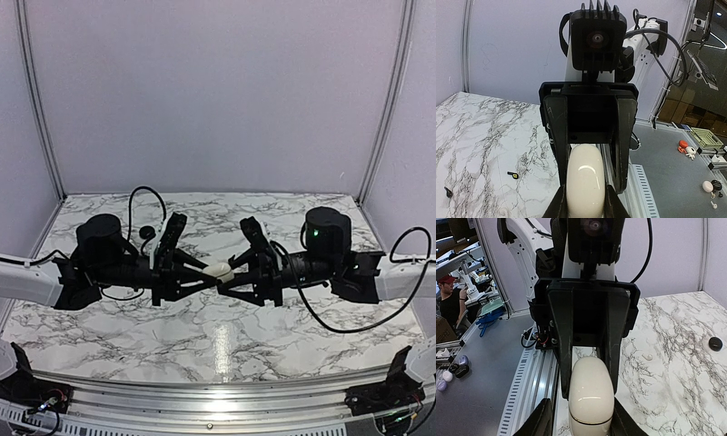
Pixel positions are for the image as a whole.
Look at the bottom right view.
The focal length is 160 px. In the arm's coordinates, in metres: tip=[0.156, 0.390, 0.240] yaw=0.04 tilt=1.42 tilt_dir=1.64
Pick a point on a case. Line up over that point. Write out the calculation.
Case: at (591, 395)
Spot straight below the gripper: (579, 405)
Error right in the image ≈ 0.010 m
Error up in the image ≈ -0.010 m, after correcting for the viewing angle (in raw pixels, the point is above the landing spot)
Image right, in the arm's axes = (cos(yaw), sin(yaw)) = (cos(0.04), sin(0.04)) = (0.999, 0.040)
Image up, in the arm's axes = (-sin(yaw), cos(yaw)) = (-0.040, 0.999)
Move = error right * image right + error up * image up = 0.010 * (0.999, 0.040) + (-0.010) * (-0.040, 0.999) = (0.010, -0.010) m
Target = tip + move = (0.156, 0.390) + (0.010, -0.010) = (0.166, 0.380) m
Distance to move = sqrt(0.010^2 + (-0.010)^2) = 0.014 m
Lined up before moving (within 0.02 m)? 0.014 < 0.02, so yes
